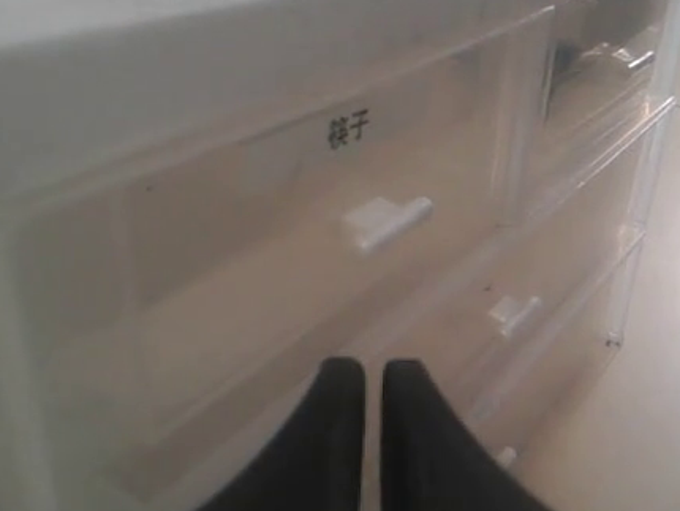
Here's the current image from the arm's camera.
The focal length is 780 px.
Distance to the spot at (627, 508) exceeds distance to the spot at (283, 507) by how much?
10.2in.
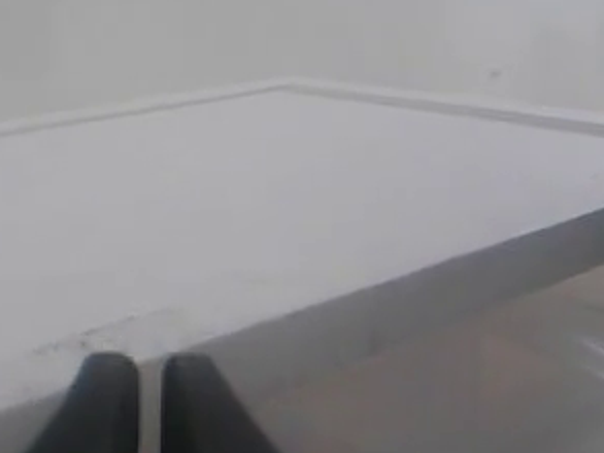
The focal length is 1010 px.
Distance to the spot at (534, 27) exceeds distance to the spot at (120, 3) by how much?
22.6in.
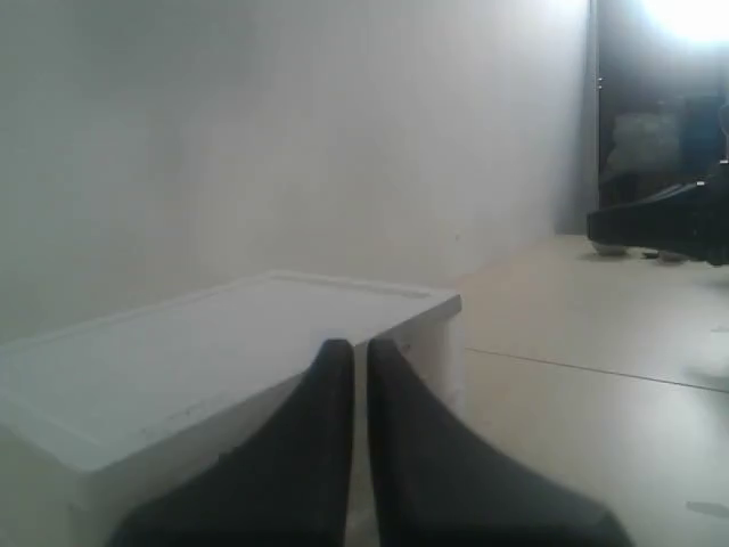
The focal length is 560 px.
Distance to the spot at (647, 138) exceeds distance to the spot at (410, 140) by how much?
42.4in.
